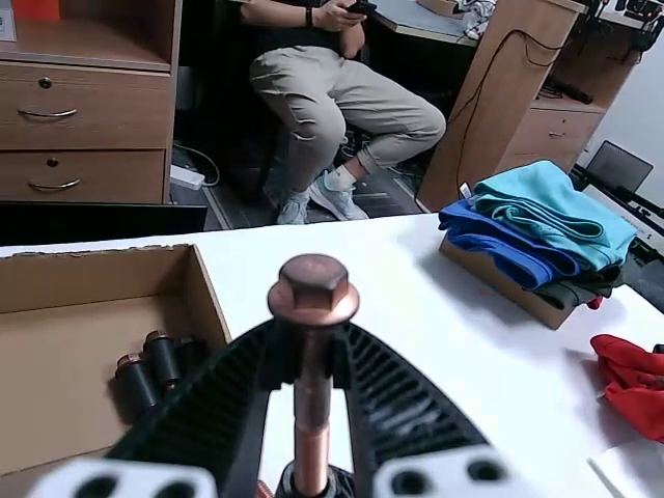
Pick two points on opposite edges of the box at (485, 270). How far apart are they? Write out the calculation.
Actual span ≈ 14.7 cm
Endpoints: (442, 244), (564, 319)
Span in pixels = sqrt((564 - 442)^2 + (319 - 244)^2) = 143 px
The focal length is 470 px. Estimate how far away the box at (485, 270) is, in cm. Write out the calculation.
Depth = focal length * actual span / span in pixels = 470 * 14.7 / 143 = 48.3 cm
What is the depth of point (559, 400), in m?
0.41
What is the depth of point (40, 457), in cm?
26.7
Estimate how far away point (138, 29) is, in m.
1.17
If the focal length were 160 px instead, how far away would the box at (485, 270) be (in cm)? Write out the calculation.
Depth = focal length * actual span / span in pixels = 160 * 14.7 / 143 = 16.4 cm
